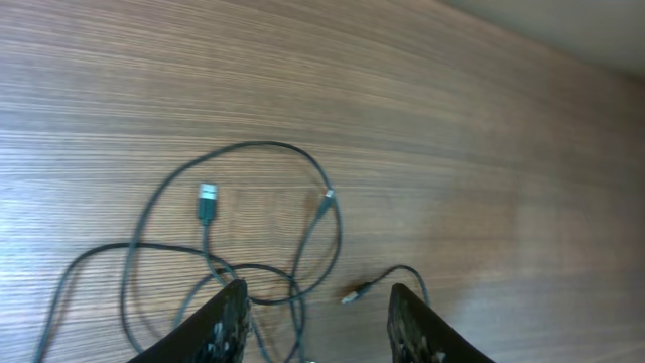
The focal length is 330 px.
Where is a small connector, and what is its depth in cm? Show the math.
Pixel: (207, 210)
Edge pixels: (206, 225), (208, 184)
Size in the image = √((208 − 206)² + (225 − 184)²) = 41 px
Real size ≈ 3.4 cm
Depth = focal length × real size / size in the image = 330 × 3.4 / 41 = 27.4 cm
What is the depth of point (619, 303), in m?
0.525
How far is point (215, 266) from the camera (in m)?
0.270
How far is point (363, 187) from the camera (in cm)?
34.8
